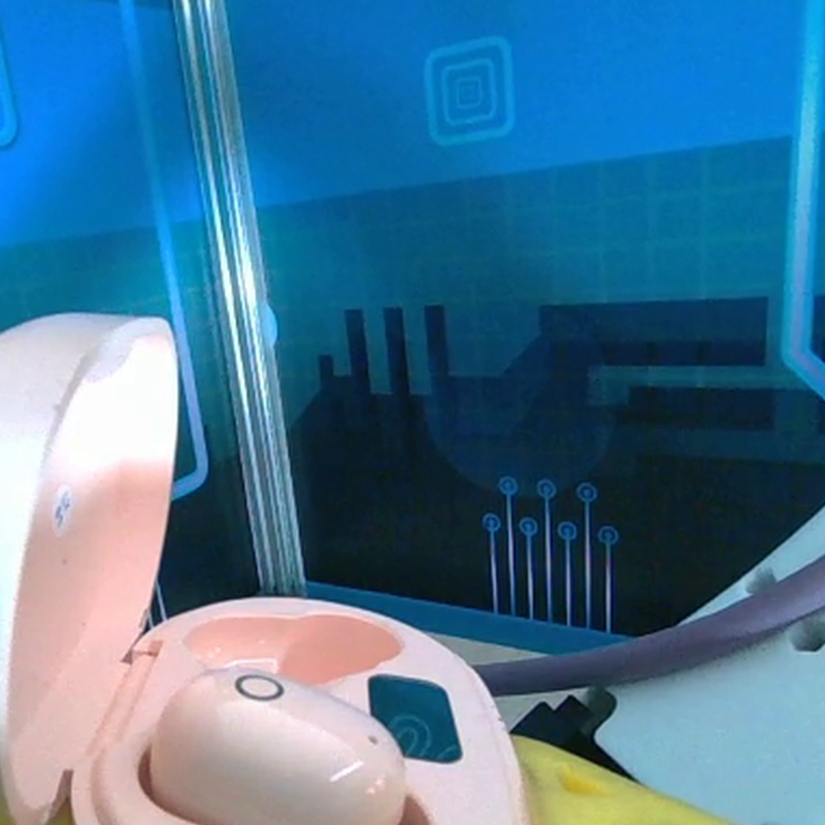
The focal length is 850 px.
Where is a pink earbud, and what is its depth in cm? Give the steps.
Position in the image: (269, 758)
Opposite edges: (163, 717), (398, 815)
Size in the image = sqrt((398 - 163)**2 + (815 - 717)**2) = 255 px
Actual size ~ 2.1 cm
Distance from the camera = focal length * actual size / size in the image = 850 * 2.1 / 255 = 7.0 cm
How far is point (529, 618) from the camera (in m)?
0.820
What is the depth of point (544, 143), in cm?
66.8
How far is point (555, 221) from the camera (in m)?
0.684
